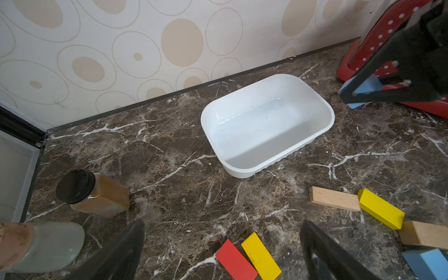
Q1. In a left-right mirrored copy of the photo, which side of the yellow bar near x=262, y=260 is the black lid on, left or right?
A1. Right

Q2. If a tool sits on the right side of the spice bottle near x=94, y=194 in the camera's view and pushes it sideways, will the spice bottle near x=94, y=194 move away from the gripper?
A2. Yes

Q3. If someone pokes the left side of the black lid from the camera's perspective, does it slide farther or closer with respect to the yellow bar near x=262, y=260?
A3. Closer

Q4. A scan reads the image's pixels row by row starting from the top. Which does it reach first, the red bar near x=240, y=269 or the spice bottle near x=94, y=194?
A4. The spice bottle

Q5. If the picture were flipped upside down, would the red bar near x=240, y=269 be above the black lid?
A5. Yes

